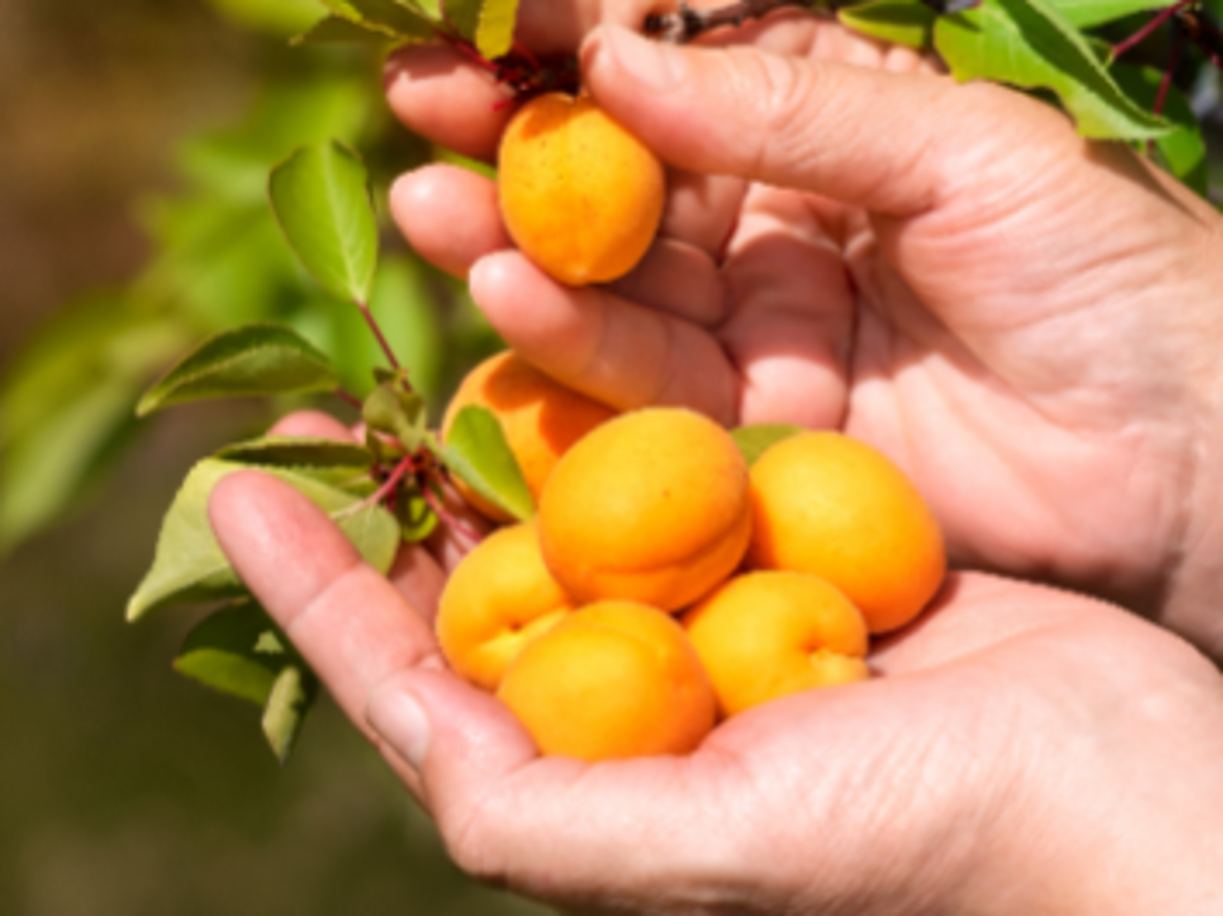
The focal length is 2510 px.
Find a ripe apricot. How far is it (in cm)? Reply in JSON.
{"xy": [613, 686], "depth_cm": 48.7}
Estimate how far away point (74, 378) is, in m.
0.725
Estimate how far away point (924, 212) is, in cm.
54.1
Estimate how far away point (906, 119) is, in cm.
52.5
